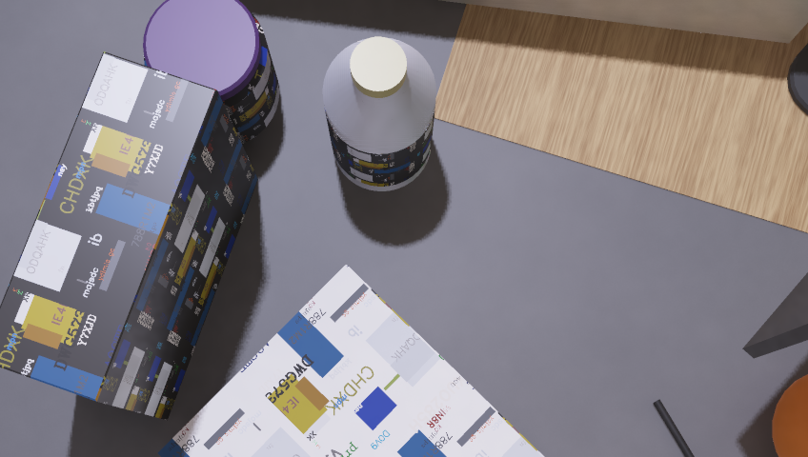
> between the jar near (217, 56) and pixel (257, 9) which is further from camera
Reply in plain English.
Between the jar near (217, 56) and pixel (257, 9), the one lying at greater depth is pixel (257, 9).
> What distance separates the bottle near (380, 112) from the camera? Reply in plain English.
The bottle near (380, 112) sits 0.739 m from the camera.
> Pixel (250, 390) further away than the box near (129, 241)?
yes
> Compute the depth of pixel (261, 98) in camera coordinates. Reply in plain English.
Looking through the camera, pixel (261, 98) is about 0.824 m away.
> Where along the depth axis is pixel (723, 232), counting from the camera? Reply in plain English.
The z-distance from the camera to pixel (723, 232) is 0.873 m.
